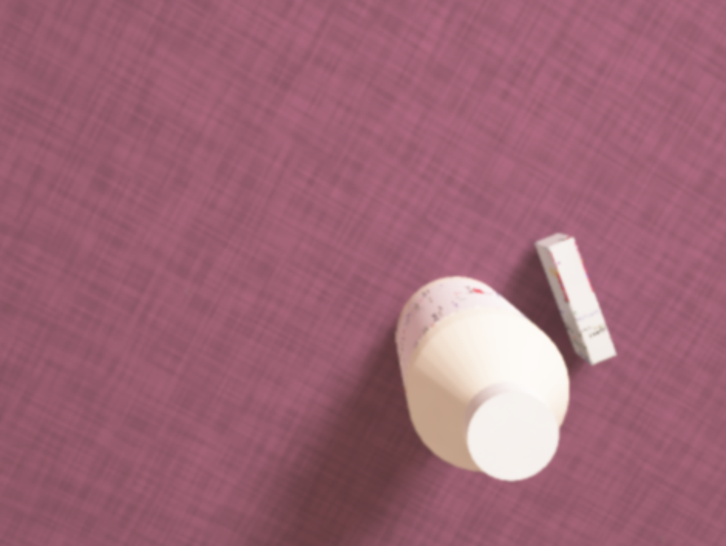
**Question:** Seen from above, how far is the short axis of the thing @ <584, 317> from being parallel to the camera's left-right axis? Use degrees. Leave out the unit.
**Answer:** 25

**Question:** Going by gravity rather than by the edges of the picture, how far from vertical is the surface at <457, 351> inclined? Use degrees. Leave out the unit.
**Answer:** 31

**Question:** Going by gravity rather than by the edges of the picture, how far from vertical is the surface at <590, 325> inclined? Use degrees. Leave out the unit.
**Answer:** 90

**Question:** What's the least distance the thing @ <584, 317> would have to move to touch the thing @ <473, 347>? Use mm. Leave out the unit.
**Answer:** 26

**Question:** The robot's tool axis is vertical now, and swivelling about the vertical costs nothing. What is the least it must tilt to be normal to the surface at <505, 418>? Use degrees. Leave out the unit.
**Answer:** 0

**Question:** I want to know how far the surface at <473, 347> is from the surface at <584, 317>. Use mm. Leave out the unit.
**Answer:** 118

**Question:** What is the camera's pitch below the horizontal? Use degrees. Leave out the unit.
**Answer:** 83

